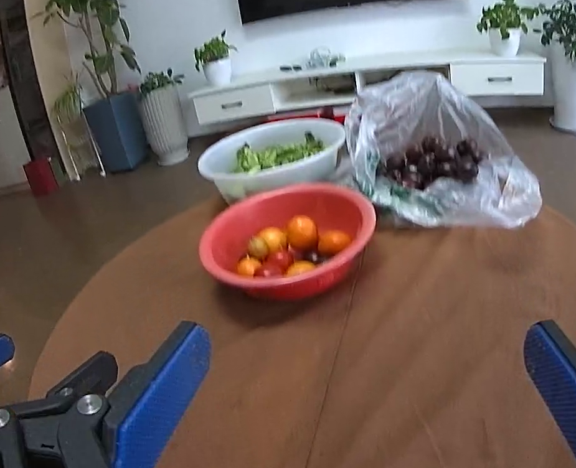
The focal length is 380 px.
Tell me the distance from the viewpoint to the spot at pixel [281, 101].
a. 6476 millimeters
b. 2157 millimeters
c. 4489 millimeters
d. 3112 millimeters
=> b
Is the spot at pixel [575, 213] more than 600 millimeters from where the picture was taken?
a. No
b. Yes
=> b
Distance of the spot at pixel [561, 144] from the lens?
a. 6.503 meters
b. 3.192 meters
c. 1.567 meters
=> c
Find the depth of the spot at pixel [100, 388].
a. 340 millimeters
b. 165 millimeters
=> b
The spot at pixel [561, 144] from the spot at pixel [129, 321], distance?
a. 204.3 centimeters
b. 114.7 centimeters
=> a
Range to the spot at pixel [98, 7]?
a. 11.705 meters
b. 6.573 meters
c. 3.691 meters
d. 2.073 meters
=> d
